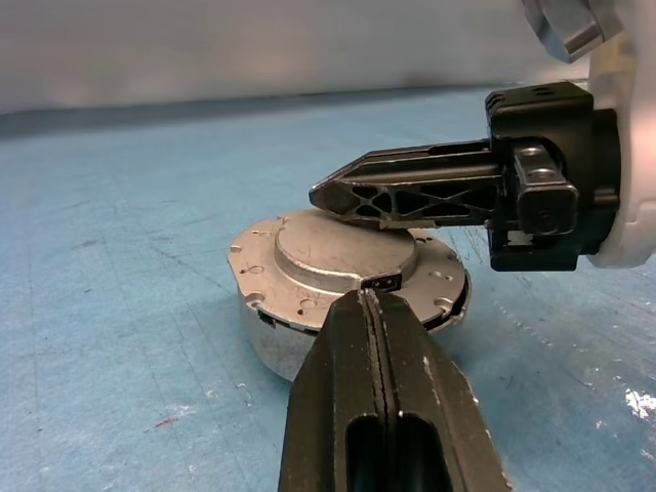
Find which of the lid at <309, 269> and point <353, 243> lies farther from the camera.
point <353, 243>
Find which of point <630, 56> and point <470, 148> lies farther from the camera.
point <470, 148>
what depth is the motor housing at <269, 343> at
(Unit: inches) Digits only.
5.3
depth from camera for point <278, 302>
(Unit: inches) Digits only.
4.8
Please report the distance between the lens and point <365, 287>. (Unit: inches) Digits only.
5.1
How far do you reckon the motor housing at <269, 343> is from the lid at <309, 269>, in inches? Digits only.
1.2
distance camera point <262, 298>
(Unit: inches) Digits only.
5.0
How much distance separates the camera from point <446, 319>, in inches? Digits only.
4.9
